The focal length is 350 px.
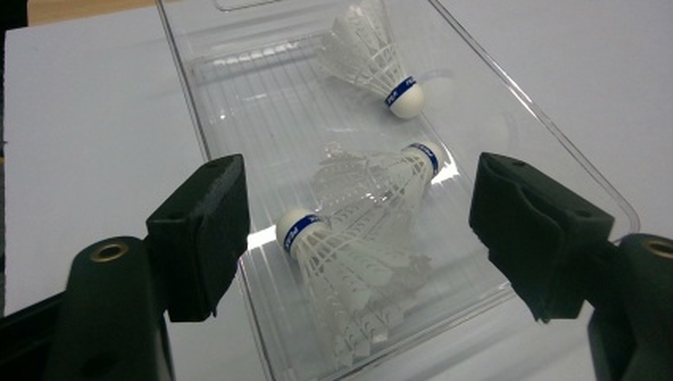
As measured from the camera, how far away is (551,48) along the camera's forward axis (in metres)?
0.32

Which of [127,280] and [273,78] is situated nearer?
[127,280]

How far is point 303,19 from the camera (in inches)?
12.42

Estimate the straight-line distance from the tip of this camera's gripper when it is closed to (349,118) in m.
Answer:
0.16

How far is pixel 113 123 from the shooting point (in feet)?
0.80

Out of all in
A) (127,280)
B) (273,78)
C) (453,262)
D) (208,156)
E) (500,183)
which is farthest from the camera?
(273,78)

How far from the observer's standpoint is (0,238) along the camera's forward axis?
200 mm

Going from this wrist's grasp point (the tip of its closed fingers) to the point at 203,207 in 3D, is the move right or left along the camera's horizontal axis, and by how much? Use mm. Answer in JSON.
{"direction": "left", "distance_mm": 35}

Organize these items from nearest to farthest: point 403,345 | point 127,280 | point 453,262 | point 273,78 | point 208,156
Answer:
point 127,280, point 403,345, point 453,262, point 208,156, point 273,78

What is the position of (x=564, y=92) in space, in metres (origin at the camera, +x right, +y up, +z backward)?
(0.191, 0.082, -0.287)

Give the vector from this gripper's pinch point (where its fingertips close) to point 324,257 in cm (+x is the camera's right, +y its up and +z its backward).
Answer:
(-1.0, -3.6, -5.3)

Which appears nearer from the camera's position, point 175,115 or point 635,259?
point 635,259

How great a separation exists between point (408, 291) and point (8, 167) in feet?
0.87

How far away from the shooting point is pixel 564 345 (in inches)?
7.38

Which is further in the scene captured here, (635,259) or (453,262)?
(453,262)

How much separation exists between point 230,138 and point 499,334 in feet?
0.68

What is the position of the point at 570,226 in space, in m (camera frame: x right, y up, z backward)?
(0.050, -0.008, -0.073)

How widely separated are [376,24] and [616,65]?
24.1cm

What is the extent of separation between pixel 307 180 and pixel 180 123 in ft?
0.34

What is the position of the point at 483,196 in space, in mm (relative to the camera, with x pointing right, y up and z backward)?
(42, -2, -100)

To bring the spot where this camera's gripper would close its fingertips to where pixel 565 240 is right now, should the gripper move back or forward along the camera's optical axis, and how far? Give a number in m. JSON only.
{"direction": "back", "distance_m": 0.034}

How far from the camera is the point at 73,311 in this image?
0.06 m

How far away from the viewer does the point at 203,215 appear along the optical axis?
0.08 metres

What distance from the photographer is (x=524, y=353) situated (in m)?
0.18

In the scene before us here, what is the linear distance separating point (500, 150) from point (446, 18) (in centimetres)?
15.7

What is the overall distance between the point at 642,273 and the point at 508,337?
14.6 centimetres

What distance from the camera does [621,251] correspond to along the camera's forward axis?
2.75 inches
